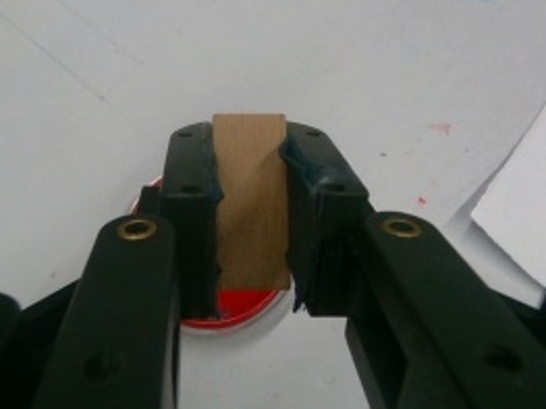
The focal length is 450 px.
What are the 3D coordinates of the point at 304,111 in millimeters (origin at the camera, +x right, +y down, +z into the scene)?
(16, -50, 241)

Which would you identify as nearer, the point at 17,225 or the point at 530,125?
the point at 17,225

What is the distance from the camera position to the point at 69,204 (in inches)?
8.43

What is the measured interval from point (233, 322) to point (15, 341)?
0.446 ft

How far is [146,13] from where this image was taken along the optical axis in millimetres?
256

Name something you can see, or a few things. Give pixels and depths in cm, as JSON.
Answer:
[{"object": "small flat wooden block", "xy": [252, 192], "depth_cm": 10.3}]

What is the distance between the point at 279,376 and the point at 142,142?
0.13 metres

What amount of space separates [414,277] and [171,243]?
0.124 feet

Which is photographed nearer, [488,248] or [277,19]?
[488,248]

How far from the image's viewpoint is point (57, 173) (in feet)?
0.72

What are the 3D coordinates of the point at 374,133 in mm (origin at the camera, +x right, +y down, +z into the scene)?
(52, -37, 239)

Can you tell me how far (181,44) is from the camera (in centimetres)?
25.0

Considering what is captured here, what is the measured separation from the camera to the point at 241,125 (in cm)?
10.4

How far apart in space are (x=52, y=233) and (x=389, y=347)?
18.3 cm

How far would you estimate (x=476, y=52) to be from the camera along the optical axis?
26.0 cm

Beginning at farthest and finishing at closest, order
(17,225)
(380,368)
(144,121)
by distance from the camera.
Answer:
(144,121), (17,225), (380,368)

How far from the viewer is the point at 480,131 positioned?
0.24 metres

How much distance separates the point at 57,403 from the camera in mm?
45
